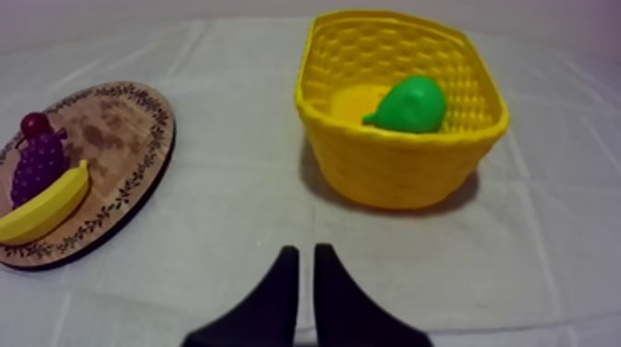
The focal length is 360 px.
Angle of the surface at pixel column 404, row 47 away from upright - 12°
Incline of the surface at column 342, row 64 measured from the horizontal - 76°
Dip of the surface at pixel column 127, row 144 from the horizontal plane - 10°
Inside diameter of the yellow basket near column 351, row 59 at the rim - 0.21 m
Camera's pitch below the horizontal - 49°
